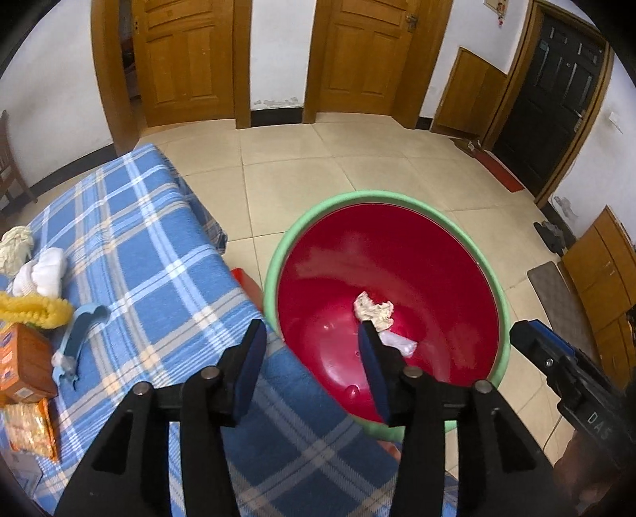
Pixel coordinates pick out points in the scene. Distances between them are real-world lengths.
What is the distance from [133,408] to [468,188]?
5.731 feet

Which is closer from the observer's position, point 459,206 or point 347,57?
point 459,206

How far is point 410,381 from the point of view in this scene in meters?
0.068

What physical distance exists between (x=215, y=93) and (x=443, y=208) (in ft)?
5.383

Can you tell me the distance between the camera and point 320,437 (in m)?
0.107

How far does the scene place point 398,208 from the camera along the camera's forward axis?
0.264 m

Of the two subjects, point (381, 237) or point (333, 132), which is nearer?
point (381, 237)

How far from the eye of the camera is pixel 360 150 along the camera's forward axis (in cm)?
135.4

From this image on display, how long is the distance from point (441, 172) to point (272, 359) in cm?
164.2

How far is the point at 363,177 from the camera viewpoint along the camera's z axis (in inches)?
46.70

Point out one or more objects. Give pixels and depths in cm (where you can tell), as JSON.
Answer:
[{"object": "crumpled paper wad", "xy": [373, 310]}, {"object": "orange box", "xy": [24, 362]}, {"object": "red basin", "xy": [381, 254], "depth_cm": 32.4}, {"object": "white wad", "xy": [41, 271]}, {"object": "blue plaid cloth", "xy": [158, 254], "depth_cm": 16.1}, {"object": "snack packet", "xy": [29, 429]}]

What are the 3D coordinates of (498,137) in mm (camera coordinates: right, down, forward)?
(1929, -1324, 1778)

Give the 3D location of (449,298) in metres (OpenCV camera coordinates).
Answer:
(0.173, 0.045, 0.282)

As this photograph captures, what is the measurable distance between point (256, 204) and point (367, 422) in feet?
3.176

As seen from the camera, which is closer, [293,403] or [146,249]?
[293,403]

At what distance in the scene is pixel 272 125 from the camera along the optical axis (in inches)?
56.89

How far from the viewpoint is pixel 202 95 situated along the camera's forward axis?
1.300m

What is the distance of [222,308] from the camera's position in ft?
0.472
